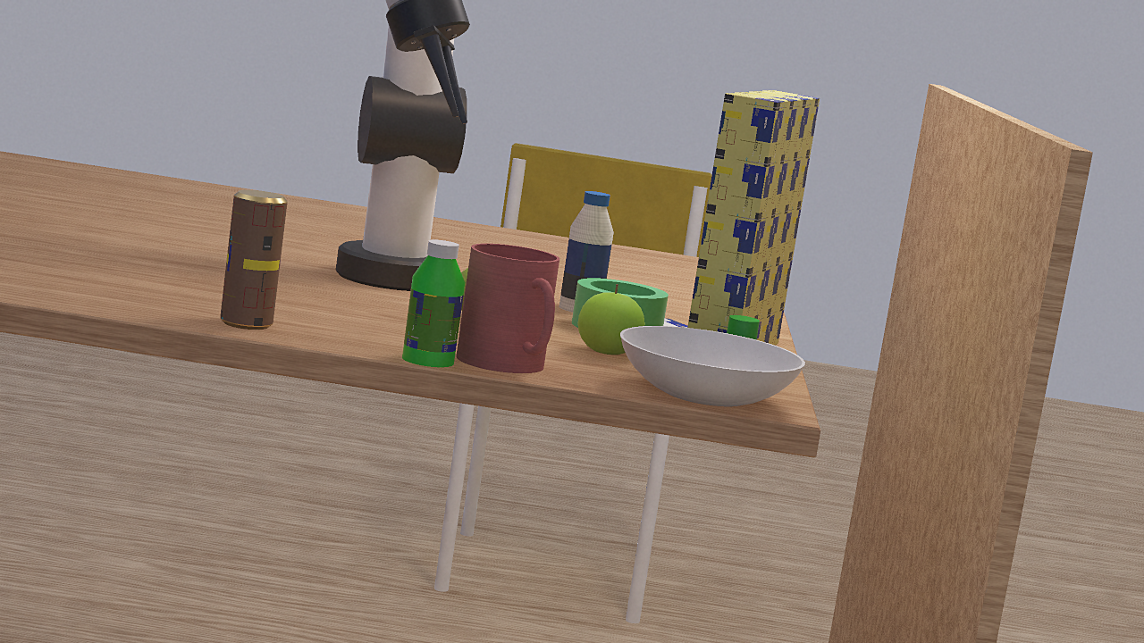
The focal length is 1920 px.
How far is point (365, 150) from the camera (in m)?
2.230
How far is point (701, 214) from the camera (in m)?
3.978
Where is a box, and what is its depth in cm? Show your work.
Location: (753, 210)
Opposite edges: (735, 315), (773, 90)
Span in pixels = √((773 - 735)² + (315 - 90)²) = 228 px
Real span ≈ 24.7 cm
Depth = focal length · real span / span in pixels = 1920 · 24.7 / 228 = 208.0 cm
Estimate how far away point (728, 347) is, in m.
2.004
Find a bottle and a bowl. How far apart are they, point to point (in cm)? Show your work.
Bottle: at (434, 307), depth ≈ 186.6 cm
Bowl: at (711, 353), depth ≈ 200.3 cm
Offset across the image ≈ 28.2 cm
Depth offset = 200.3 - 186.6 = 13.7 cm
Total distance = √(offset across the image² + depth offset²) = √(28.2² + 13.7²) = 31.4 cm
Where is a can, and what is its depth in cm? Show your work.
Location: (253, 259)
Opposite edges: (245, 328), (261, 191)
Span in pixels = √((261 - 245)² + (328 - 191)²) = 138 px
Real span ≈ 13.8 cm
Depth = focal length · real span / span in pixels = 1920 · 13.8 / 138 = 192.0 cm
